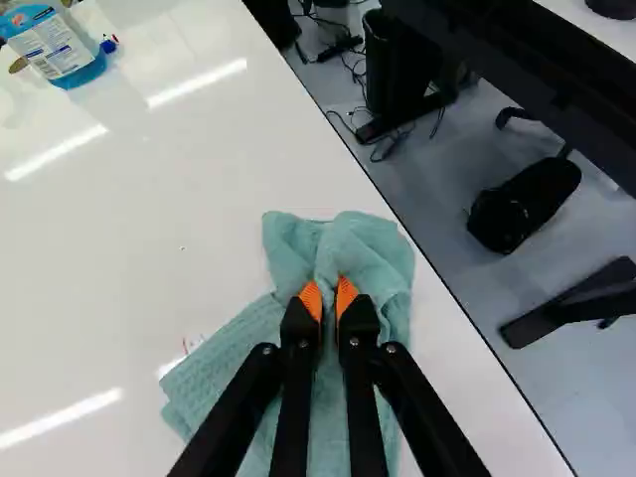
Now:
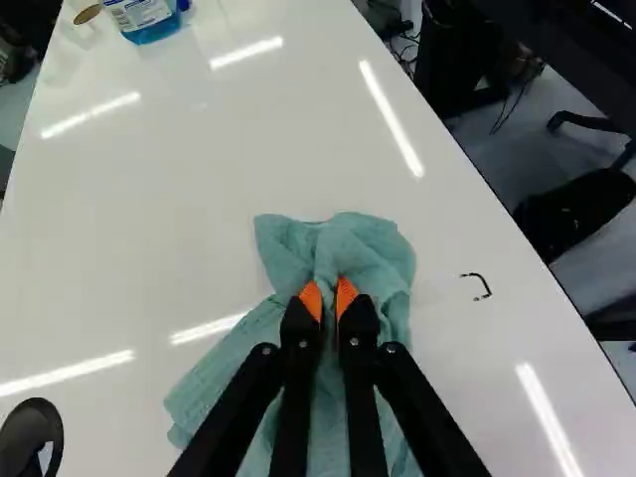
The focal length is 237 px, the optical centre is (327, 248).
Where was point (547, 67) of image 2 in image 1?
hidden
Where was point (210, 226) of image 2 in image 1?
[127, 265]
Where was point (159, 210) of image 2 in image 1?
[79, 254]
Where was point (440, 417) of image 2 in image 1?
on the gripper
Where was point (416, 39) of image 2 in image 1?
[364, 53]
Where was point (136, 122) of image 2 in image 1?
[61, 168]
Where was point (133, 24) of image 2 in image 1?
[58, 71]
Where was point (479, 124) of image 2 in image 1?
[432, 127]
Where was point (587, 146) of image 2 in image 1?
[535, 137]
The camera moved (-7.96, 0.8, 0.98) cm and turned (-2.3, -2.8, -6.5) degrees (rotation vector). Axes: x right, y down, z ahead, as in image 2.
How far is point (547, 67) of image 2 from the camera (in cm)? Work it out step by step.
Match in image 1: hidden, so can't triangulate
Depth ~ 127.0 cm
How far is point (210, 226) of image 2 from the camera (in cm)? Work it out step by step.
Match in image 1: (127, 265)
Lens distortion: small
Without the rotation = (127, 265) rotated by (2.3, 2.8, 6.5) degrees = (146, 234)
Disparity in x = 146 - 210 = -64 px
Pixels from centre = 146 - 327 = -181 px
Depth = (focal length * move right - pixels from centre * move ahead) / disparity = (237 * (-7.96) - (-181) * 0.98) / (-64) = (-1886.52 - (-177.38)) / (-64) = -1709.14 / (-64) = 26.7 cm
